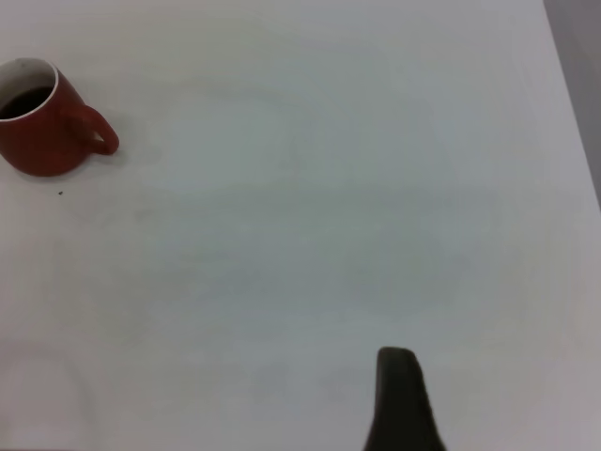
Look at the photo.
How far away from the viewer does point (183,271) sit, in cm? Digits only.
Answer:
52.3
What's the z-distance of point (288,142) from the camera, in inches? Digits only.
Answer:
23.3
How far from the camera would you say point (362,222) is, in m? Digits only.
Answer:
0.544
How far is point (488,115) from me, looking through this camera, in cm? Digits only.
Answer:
60.4
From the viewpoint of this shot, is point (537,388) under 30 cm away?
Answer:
Nope
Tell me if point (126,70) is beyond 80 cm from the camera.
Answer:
Nope
